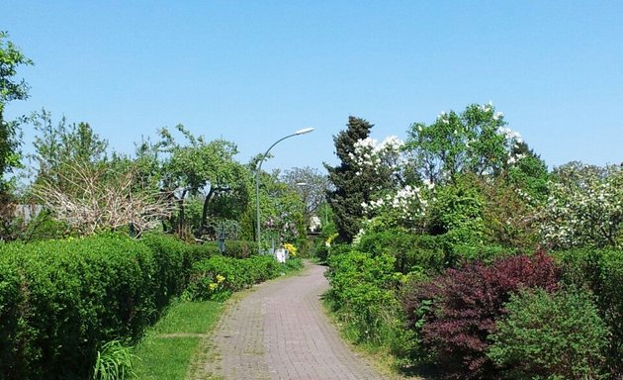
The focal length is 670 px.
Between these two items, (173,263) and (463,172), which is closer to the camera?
(173,263)

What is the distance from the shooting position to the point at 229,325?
15.4 metres

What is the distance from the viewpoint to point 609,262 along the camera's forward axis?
25.7 feet

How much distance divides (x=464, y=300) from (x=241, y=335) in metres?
6.27

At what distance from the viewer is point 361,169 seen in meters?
44.2

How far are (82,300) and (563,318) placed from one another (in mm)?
5481

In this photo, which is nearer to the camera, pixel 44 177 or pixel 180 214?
pixel 44 177

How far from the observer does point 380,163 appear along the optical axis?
43.3 metres

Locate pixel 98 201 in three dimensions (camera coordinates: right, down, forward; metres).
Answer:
(-6.21, 0.33, 19.45)

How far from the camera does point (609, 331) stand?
24.8 feet

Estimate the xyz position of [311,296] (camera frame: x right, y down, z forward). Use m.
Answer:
(-0.02, 3.62, 22.73)

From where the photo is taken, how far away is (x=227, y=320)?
53.6 feet

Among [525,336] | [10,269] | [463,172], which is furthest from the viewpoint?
[463,172]

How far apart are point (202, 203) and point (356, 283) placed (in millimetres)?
33797

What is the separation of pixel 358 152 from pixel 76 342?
1432 inches

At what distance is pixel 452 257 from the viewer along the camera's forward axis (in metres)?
16.0

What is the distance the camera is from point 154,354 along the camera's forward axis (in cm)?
1089

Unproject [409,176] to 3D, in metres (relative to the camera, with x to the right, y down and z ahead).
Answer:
(6.22, -0.84, 42.19)

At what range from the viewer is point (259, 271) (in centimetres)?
2869

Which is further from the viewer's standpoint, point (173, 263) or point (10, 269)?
point (173, 263)

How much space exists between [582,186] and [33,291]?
1434 centimetres

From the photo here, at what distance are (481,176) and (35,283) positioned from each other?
1185 inches

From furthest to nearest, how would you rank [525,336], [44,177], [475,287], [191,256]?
[44,177]
[191,256]
[475,287]
[525,336]
